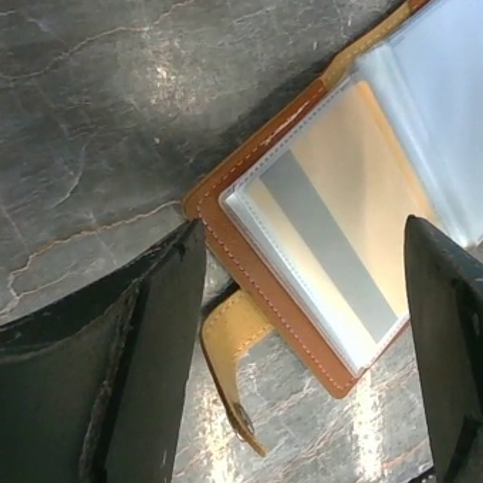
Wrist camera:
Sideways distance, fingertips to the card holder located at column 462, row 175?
60 mm to the right.

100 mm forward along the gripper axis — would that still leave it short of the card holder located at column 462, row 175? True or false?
False.

